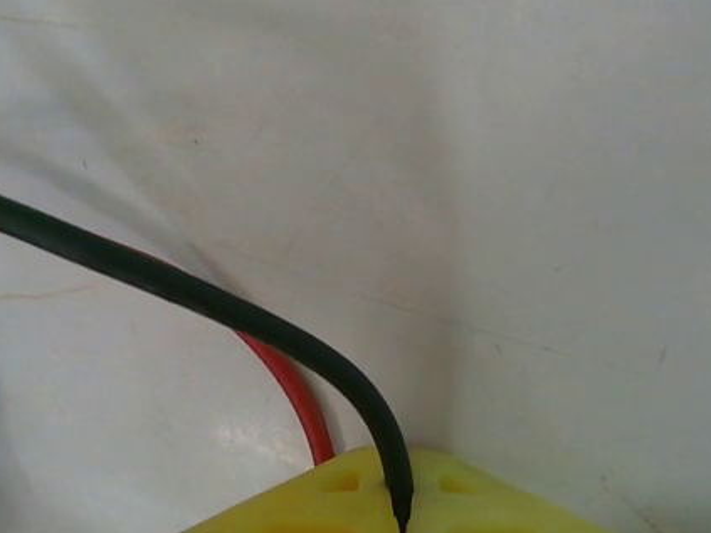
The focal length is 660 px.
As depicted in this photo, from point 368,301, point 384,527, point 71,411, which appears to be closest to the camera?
point 384,527

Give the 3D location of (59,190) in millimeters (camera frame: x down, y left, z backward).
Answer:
(-12, 47, -108)

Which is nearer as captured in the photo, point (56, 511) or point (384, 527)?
point (384, 527)

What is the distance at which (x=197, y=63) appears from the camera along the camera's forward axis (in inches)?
3.79

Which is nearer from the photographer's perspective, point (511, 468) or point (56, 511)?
point (511, 468)

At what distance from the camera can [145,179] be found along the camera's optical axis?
0.335 feet

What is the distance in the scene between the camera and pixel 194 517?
0.355ft

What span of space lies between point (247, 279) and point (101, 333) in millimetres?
29

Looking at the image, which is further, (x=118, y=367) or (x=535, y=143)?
(x=118, y=367)

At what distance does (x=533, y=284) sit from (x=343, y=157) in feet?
0.101

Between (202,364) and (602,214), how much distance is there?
0.063 metres

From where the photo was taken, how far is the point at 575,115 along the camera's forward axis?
0.080 meters

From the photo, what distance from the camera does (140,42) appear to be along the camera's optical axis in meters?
0.099

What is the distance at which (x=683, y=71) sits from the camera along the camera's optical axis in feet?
0.247

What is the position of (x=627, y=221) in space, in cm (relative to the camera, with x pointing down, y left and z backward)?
(-0.6, -3.4, -8.0)

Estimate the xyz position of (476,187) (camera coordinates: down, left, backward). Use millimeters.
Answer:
(-10, -16, -85)

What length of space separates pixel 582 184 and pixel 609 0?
22mm

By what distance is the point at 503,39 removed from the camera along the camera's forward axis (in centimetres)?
8.2

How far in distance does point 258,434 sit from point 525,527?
0.149 feet

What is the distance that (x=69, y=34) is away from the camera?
10.3cm

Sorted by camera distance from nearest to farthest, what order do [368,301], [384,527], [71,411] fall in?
[384,527] < [368,301] < [71,411]

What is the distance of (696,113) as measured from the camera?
2.97 inches

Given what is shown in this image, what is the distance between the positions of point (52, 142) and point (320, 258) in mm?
49
